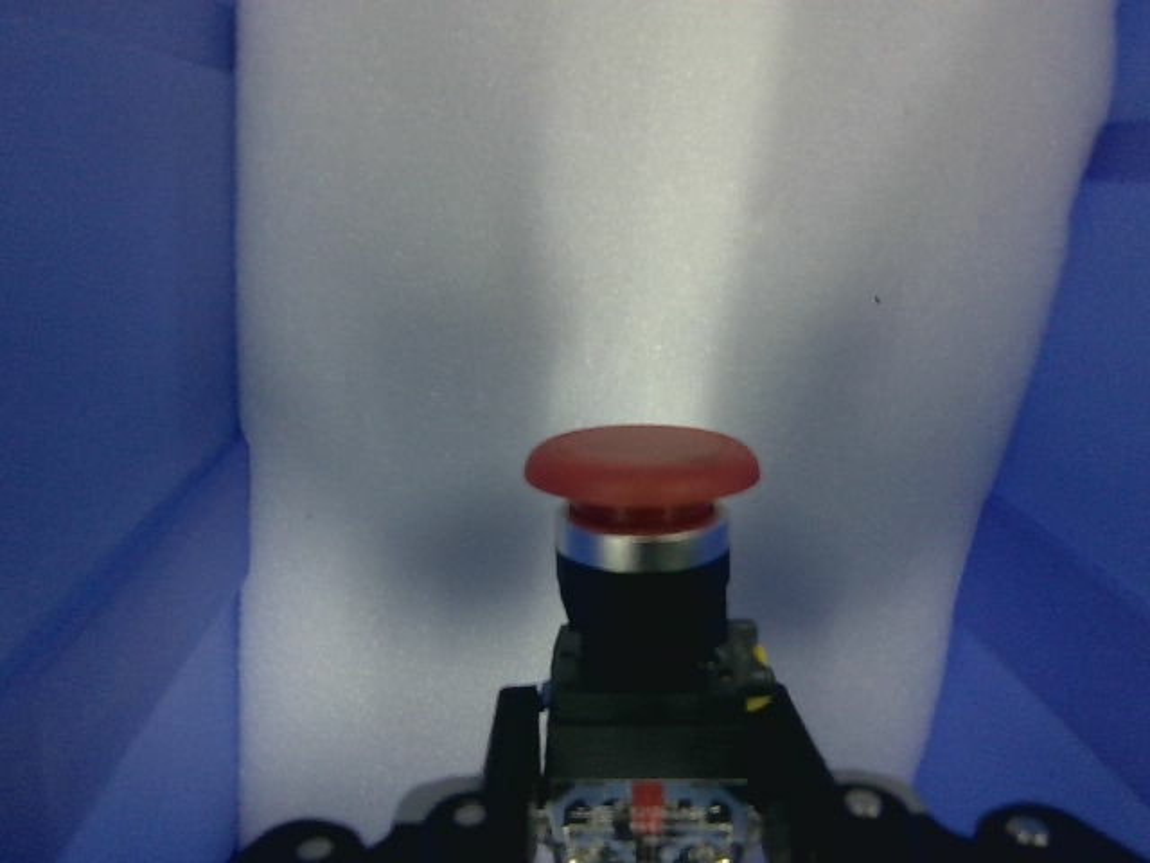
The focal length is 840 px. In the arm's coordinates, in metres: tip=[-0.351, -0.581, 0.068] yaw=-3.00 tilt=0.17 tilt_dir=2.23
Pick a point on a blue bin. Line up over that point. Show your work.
Blue bin: at (121, 441)
Spot straight below the gripper: (640, 732)
Offset right in the image ≈ -0.081 m
Offset up in the image ≈ 0.065 m
Image right, in the arm's axes = (cos(yaw), sin(yaw)) = (cos(-3.00), sin(-3.00)) = (-0.990, -0.141)
Image up, in the arm's axes = (-sin(yaw), cos(yaw)) = (0.141, -0.990)
Move = offset right × image right + offset up × image up = -0.081 × (-0.990, -0.141) + 0.065 × (0.141, -0.990) = (0.089, -0.053) m
New position = tip + move = (-0.351, -0.581) + (0.089, -0.053) = (-0.262, -0.634) m
Distance to move = √(0.089² + (-0.053)²) = 0.104 m
Already lined up (within 0.02 m)? 0.104 ≥ 0.02, so no
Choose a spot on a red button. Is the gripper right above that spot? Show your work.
Red button: at (629, 477)
Spot straight below the gripper: (640, 732)
Offset right in the image ≈ -0.003 m
Offset up in the image ≈ 0.053 m
Image right, in the arm's axes = (cos(yaw), sin(yaw)) = (cos(-3.00), sin(-3.00)) = (-0.990, -0.141)
Image up, in the arm's axes = (-sin(yaw), cos(yaw)) = (0.141, -0.990)
Move = offset right × image right + offset up × image up = -0.003 × (-0.990, -0.141) + 0.053 × (0.141, -0.990) = (0.010, -0.052) m
New position = tip + move = (-0.351, -0.581) + (0.010, -0.052) = (-0.341, -0.633) m
Distance to move = √(0.010² + (-0.052)²) = 0.053 m
Lined up (within 0.02 m)? 0.053 ≥ 0.02, so no
